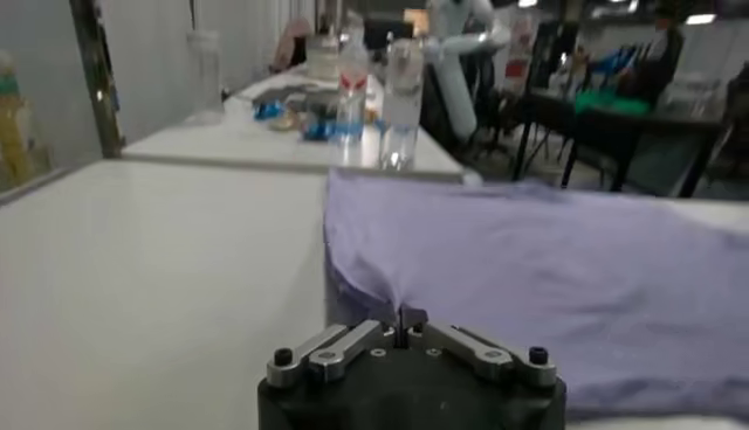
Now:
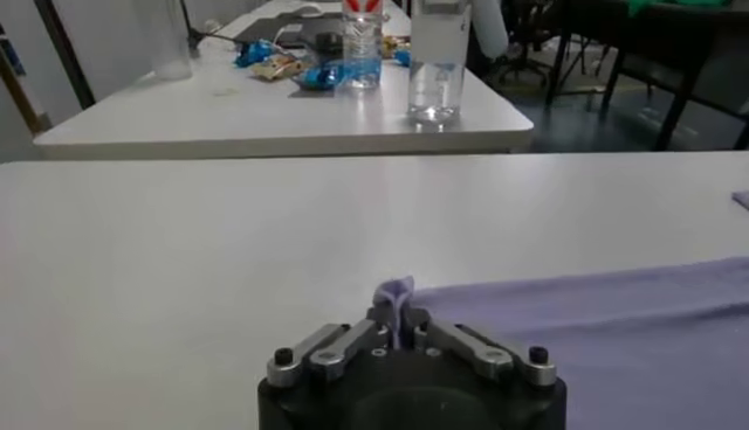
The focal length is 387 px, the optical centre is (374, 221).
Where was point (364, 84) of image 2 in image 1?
[350, 139]
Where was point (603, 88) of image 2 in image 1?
[562, 170]
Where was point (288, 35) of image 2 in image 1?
[295, 102]
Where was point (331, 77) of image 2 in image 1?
[327, 131]
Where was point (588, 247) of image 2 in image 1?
[471, 227]
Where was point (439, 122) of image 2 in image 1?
[398, 164]
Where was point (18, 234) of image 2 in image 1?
[129, 196]
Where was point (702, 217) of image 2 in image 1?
[545, 221]
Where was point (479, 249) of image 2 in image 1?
[407, 223]
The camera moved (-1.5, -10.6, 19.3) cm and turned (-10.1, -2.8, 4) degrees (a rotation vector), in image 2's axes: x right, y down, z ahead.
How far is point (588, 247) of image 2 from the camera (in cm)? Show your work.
Match in image 1: (471, 227)
Lens distortion: small
Corrected for the turn = (471, 227) rotated by (10.1, 2.8, -4) degrees = (491, 150)
Parallax in x = 491 − 588 = -97 px
Pixels from centre = 491 − 374 = 117 px
Depth = (focal length × move right − pixels from centre × move ahead) / parallax = (387 × (-1.5) − 117 × 19.3) / (-97) = (-580.5 − 2258.1) / (-97) = -2838.6 / (-97) = 29.3 cm
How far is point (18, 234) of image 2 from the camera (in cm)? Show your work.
Match in image 1: (129, 196)
Lens distortion: small
Corrected for the turn = (129, 196) rotated by (10.1, 2.8, -4) degrees = (146, 144)
Parallax in x = 146 − 18 = 128 px
Pixels from centre = 146 − 374 = -228 px
Depth = (focal length × move right − pixels from centre × move ahead) / parallax = (387 × (-1.5) − (-228) × 19.3) / 128 = (-580.5 − (-4400.4)) / 128 = 3819.9 / 128 = 29.8 cm
